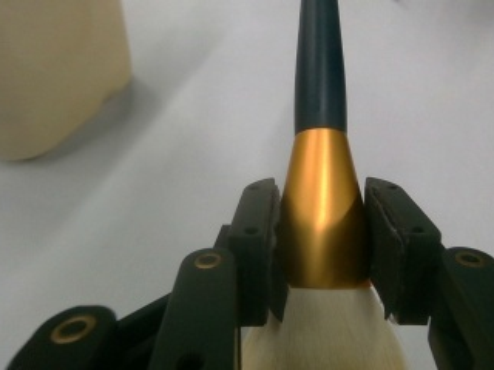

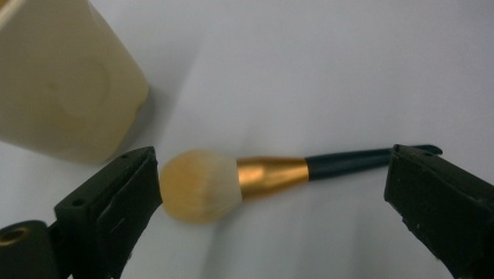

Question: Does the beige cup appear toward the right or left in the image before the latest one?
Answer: left

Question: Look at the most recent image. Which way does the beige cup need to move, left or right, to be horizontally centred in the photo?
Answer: right

